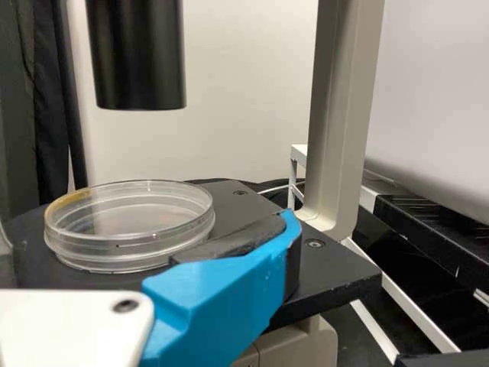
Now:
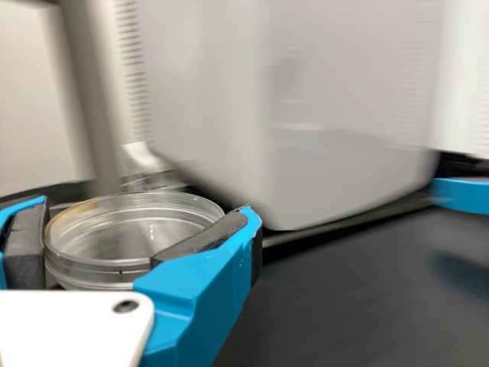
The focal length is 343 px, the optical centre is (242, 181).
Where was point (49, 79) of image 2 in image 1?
[212, 52]
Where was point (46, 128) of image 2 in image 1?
[204, 100]
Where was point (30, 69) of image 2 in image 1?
[198, 41]
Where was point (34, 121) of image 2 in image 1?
[195, 93]
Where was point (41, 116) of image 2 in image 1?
[202, 88]
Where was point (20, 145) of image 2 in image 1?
[181, 115]
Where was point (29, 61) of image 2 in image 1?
[197, 33]
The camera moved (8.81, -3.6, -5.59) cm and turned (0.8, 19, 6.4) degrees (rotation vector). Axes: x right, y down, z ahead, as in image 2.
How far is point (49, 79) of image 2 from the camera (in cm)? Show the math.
Match in image 1: (212, 52)
Lens distortion: small
Without the rotation = (212, 52) rotated by (-0.8, -19, -6.4) degrees = (74, 56)
Disparity in x = 74 − 49 = 25 px
Pixels from centre = 74 − 242 = -168 px
Depth = (focal length × move right − pixels from centre × move ahead) ÷ disparity = (343 × 8.81 − (-168) × (-5.59)) ÷ 25 = (3021.83 − 939.12) ÷ 25 = 2082.71 ÷ 25 = 83.3 cm
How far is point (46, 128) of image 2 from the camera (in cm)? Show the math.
Match in image 1: (204, 100)
Lens distortion: small
Without the rotation = (204, 100) rotated by (-0.8, -19, -6.4) degrees = (70, 109)
Disparity in x = 70 − 46 = 24 px
Pixels from centre = 70 − 242 = -172 px
Depth = (focal length × move right − pixels from centre × move ahead) ÷ disparity = (343 × 8.81 − (-172) × (-5.59)) ÷ 24 = (3021.83 − 961.48) ÷ 24 = 2060.35 ÷ 24 = 85.8 cm
